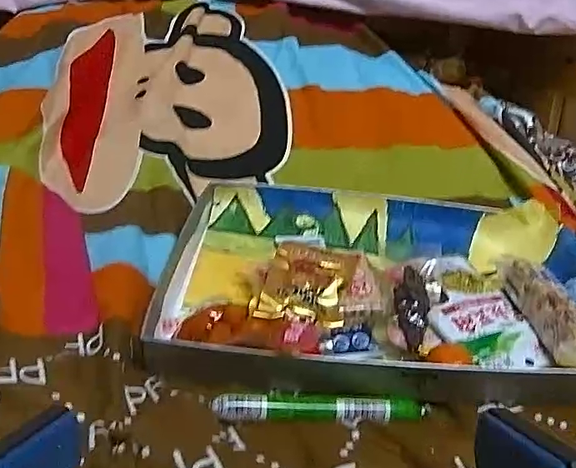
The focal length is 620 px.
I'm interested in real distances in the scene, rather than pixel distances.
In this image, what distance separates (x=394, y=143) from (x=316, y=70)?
0.140m

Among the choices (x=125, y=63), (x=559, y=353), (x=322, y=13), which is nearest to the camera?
(x=559, y=353)

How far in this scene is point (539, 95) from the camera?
958 mm

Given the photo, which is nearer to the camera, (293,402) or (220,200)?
(293,402)

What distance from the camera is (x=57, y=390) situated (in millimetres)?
330

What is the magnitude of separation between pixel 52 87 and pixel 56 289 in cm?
26.4

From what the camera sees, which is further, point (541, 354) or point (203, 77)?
point (203, 77)

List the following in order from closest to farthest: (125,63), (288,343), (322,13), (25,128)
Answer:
1. (288,343)
2. (25,128)
3. (125,63)
4. (322,13)

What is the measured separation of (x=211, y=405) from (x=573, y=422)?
0.782 ft

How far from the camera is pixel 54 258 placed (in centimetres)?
47.8

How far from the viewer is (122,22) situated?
73.2 centimetres

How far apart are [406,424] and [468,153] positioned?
432mm

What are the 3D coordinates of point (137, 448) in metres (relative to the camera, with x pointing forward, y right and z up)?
(0.294, -0.076, -0.108)

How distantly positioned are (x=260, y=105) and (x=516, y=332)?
40.6cm

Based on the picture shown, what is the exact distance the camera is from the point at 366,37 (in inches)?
32.55

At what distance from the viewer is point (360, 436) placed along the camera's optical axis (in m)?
0.351

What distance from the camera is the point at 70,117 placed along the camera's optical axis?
60.0 cm

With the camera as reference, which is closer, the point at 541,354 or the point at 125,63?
the point at 541,354

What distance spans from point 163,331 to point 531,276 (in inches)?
11.68

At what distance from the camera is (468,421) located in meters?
0.378

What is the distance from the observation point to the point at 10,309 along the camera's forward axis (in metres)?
0.406

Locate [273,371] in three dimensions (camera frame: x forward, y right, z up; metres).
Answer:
(0.389, -0.009, -0.088)

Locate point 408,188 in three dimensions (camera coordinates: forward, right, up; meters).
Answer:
(0.675, 0.132, 0.051)
